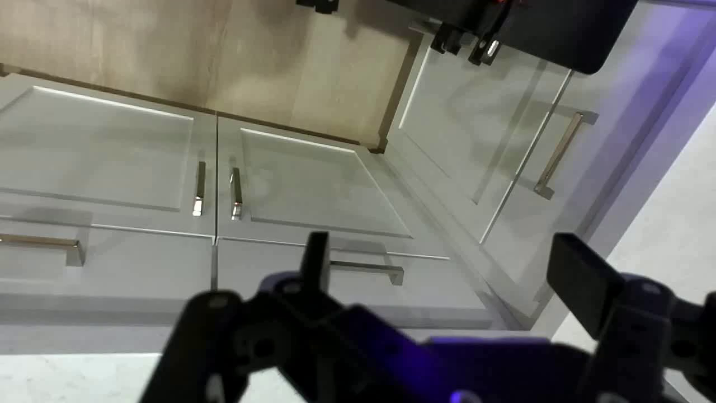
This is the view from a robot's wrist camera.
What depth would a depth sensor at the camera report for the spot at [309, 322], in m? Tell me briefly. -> It's 0.097 m away.
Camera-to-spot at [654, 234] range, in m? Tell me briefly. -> 0.553 m, roughly.
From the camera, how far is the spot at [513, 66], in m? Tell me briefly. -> Looks like 0.789 m.
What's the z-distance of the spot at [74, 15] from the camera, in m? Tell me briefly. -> Depth: 1.016 m.
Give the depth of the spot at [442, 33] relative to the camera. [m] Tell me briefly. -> Around 0.516 m.
